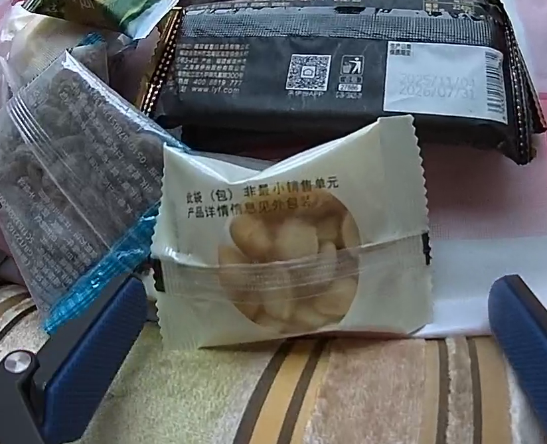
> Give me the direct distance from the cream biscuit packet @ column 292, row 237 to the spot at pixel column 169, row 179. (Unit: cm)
3.8 cm
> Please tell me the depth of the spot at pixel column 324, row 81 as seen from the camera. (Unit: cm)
11.8 cm
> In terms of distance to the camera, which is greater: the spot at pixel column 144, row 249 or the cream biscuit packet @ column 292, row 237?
the spot at pixel column 144, row 249
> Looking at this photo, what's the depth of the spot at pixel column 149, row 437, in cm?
9.4 cm
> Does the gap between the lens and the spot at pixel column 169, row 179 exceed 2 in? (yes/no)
yes
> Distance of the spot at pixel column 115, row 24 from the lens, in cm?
13.8 cm
